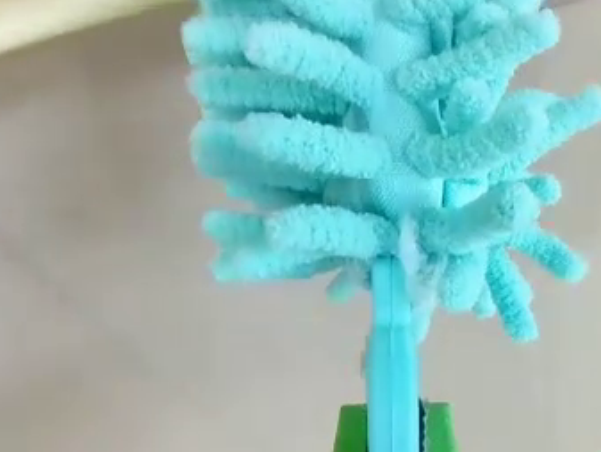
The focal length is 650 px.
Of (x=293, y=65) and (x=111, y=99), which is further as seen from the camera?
(x=111, y=99)

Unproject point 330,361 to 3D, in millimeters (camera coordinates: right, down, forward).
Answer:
(17, 79, 373)

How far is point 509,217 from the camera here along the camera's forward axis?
107 millimetres

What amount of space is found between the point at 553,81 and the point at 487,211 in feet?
1.29

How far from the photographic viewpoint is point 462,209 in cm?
11.2

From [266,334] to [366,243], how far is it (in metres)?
0.25

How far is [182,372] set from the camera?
334mm

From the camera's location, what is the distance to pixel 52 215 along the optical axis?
0.31 m

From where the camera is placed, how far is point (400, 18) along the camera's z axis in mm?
117

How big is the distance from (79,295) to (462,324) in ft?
0.80

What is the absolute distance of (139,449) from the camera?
0.32m

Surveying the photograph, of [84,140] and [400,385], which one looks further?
[84,140]

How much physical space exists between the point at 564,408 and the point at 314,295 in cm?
24.1

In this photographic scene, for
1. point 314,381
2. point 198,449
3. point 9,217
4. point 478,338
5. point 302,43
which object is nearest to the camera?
point 302,43

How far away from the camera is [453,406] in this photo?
41.4 cm

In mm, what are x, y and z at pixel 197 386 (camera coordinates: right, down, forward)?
(-57, 85, 338)

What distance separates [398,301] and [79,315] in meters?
0.24

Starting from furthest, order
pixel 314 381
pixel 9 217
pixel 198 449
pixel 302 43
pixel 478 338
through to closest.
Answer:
pixel 478 338, pixel 314 381, pixel 198 449, pixel 9 217, pixel 302 43

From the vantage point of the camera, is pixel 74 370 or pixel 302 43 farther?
pixel 74 370

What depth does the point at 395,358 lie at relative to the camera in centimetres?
11.5

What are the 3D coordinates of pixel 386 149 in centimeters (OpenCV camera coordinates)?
(1.5, -1.4, 11.7)

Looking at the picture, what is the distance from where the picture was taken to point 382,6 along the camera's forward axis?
0.12 metres

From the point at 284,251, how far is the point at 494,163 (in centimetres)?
4.1
